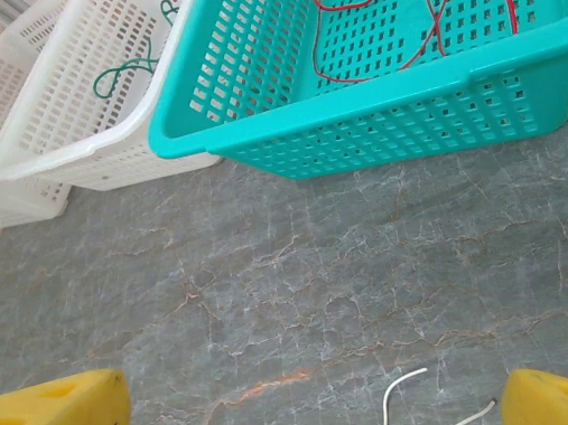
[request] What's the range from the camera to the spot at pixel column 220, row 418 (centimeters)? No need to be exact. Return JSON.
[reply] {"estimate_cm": 29}
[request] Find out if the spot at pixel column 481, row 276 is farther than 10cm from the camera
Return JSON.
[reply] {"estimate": true}
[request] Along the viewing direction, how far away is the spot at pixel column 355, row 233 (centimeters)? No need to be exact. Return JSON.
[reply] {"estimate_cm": 29}
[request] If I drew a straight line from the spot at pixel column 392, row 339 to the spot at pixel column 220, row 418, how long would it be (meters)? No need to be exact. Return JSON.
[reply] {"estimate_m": 0.13}
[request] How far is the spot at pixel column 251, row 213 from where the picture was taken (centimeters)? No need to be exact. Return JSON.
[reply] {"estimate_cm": 35}
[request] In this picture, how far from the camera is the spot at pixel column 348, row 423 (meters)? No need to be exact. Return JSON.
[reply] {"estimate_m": 0.23}
